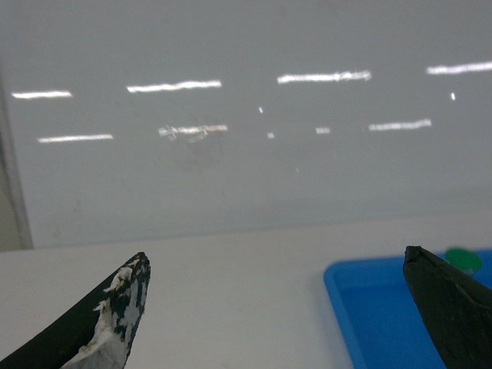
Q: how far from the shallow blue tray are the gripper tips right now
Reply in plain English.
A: Distance from the fingertips to the shallow blue tray: 13.4 inches.
